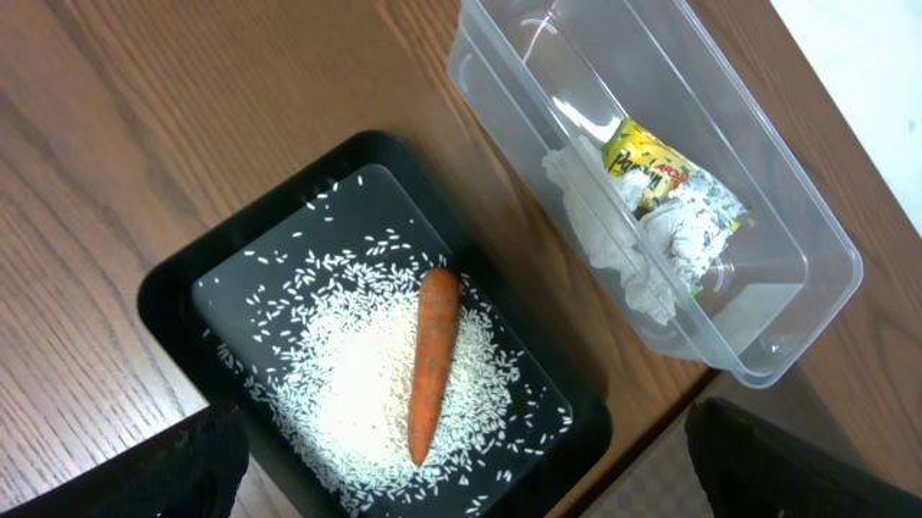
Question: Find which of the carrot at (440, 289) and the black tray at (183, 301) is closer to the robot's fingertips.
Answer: It would be the carrot.

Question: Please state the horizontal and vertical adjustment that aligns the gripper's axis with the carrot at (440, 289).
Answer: It's 0.016 m left and 0.084 m down.

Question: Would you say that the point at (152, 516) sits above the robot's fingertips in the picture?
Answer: No.

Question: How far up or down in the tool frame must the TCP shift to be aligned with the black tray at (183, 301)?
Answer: Shift 0.083 m down.

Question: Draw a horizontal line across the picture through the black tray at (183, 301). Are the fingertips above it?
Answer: No.

